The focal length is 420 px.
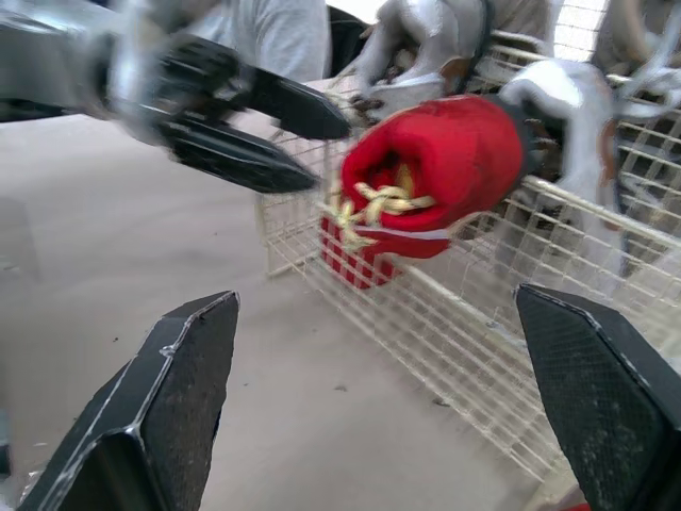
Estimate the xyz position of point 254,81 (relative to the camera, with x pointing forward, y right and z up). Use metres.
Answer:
(0.255, -0.052, 0.107)

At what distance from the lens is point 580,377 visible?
7.5cm

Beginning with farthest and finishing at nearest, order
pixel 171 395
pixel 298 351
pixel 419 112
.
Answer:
1. pixel 298 351
2. pixel 419 112
3. pixel 171 395

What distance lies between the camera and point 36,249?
1.169 ft

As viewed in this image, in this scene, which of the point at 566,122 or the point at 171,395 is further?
the point at 566,122

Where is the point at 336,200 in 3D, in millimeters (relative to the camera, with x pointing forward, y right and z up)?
(223, -2, 30)

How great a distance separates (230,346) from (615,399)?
7.7 cm

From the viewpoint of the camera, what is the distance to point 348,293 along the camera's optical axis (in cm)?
32.9

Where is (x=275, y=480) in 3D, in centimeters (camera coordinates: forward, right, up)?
(22.0, -3.4, -11.9)

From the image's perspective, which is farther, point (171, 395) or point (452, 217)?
point (452, 217)

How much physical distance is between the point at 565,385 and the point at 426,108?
0.145 m

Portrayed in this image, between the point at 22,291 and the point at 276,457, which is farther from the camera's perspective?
the point at 22,291

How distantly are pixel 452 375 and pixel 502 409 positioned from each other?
3.6 centimetres

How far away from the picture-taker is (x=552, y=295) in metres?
0.089

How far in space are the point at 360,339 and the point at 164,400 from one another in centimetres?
23.9

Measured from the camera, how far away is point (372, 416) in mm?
251

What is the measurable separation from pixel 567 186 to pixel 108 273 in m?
0.332

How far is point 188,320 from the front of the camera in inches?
3.01

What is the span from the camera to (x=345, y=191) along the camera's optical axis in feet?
0.698

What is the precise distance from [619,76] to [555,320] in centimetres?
20.2

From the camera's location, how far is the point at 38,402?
24.9cm

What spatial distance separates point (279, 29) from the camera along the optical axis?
777 millimetres

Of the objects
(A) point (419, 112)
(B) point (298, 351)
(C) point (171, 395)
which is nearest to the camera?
(C) point (171, 395)
